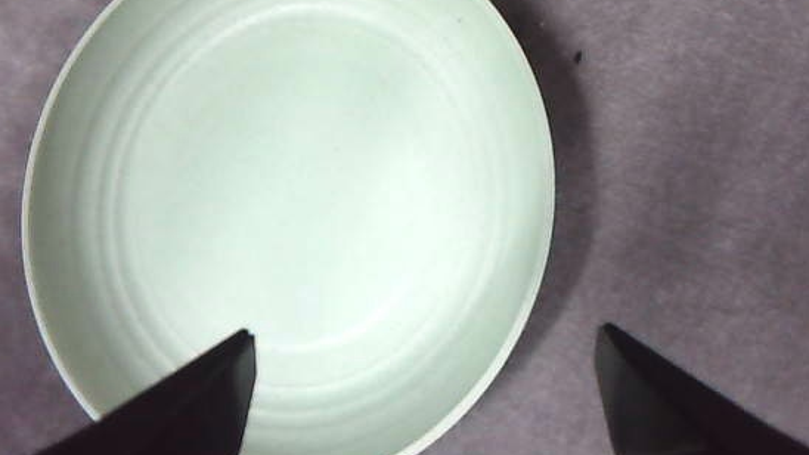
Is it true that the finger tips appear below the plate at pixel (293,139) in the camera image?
yes
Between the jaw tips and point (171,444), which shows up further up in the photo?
the jaw tips
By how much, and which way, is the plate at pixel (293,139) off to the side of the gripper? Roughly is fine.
2 in to the left
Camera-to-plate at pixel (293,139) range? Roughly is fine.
10 in
